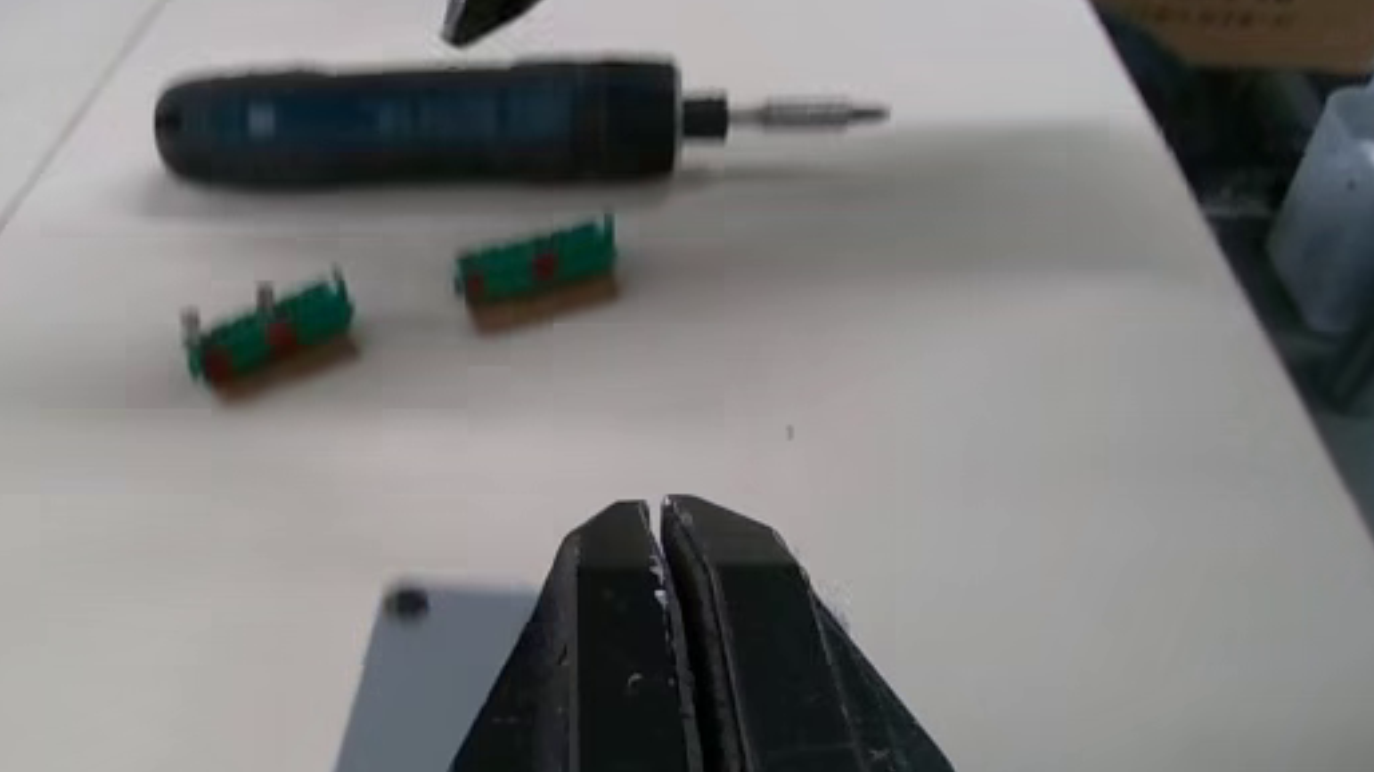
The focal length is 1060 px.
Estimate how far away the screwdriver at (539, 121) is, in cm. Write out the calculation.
Actual span ≈ 24.2 cm
Edge pixels: (156, 135), (885, 110)
Span in the image = √((885 - 156)² + (135 - 110)²) = 729 px
Distance from the camera = focal length · actual span / span in the image = 1060 · 24.2 / 729 = 35.2 cm
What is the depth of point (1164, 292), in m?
0.29
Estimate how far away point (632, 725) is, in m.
0.06
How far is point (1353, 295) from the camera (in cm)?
108.2
